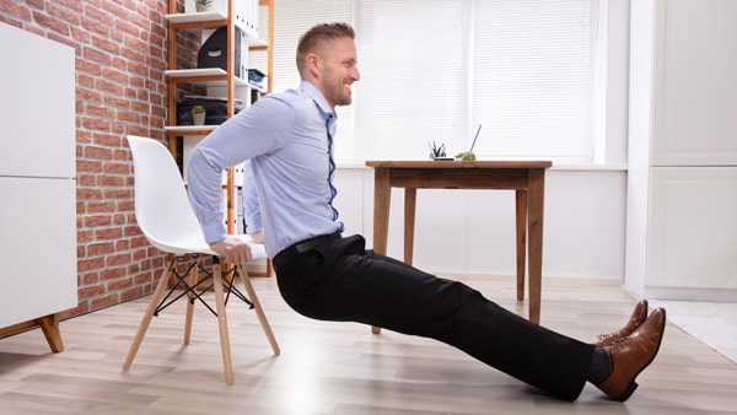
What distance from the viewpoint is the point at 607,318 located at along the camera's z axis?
8.97 ft

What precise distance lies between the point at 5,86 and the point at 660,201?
3.16 meters

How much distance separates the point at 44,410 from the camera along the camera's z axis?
5.04ft

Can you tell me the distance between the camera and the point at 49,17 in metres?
2.48

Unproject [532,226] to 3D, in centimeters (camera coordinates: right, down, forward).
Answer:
(69, 8, 233)

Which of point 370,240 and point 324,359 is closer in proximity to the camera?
point 324,359

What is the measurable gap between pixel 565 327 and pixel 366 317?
1.38m

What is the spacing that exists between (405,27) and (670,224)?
2.23 meters

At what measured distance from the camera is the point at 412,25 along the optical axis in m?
4.06

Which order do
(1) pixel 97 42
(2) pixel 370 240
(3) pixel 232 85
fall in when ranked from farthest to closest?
1. (2) pixel 370 240
2. (3) pixel 232 85
3. (1) pixel 97 42

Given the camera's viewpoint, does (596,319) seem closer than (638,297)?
Yes

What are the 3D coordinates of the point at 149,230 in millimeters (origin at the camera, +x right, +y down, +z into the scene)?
(-773, 80, 1945)

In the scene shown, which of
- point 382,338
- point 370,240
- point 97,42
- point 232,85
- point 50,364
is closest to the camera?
point 50,364

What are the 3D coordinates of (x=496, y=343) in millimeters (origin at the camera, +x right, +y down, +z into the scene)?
(347, 367, 1492)

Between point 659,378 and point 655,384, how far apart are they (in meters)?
0.07

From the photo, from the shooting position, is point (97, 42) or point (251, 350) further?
point (97, 42)

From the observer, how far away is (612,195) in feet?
12.1

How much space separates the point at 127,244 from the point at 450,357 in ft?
6.36

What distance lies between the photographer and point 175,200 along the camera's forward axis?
2.21 metres

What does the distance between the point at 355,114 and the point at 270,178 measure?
8.91ft

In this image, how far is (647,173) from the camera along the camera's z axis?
125 inches

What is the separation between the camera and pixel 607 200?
3.70m

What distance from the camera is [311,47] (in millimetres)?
1654
